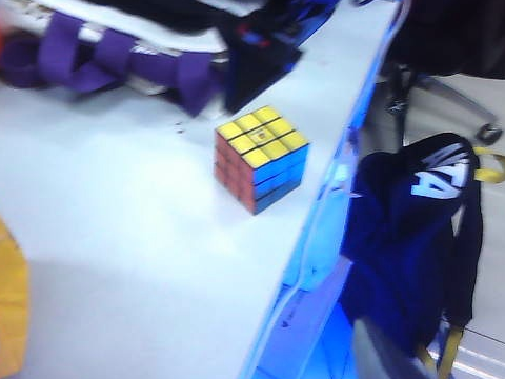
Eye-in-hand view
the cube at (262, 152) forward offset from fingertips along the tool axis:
10 inches
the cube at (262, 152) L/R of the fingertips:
Right
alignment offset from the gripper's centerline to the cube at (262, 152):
Right by 2 inches; down by 5 inches
